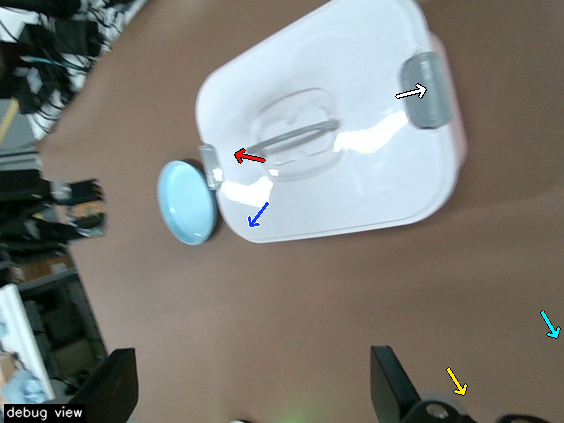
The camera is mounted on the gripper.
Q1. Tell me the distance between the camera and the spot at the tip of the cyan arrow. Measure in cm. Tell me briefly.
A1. Depth: 47.6 centimeters.

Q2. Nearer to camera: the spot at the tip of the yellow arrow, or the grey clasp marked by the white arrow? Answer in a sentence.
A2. The grey clasp marked by the white arrow is nearer.

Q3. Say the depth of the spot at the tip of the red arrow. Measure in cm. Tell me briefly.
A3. Roughly 53.5 centimeters from the viewpoint.

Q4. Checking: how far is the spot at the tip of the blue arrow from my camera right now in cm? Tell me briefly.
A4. Around 55.2 centimeters.

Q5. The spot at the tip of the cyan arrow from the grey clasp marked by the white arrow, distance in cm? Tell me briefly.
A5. Approximately 34.9 centimeters.

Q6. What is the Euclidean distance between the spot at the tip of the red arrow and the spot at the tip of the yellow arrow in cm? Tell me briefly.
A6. Straight line: 46.9 centimeters.

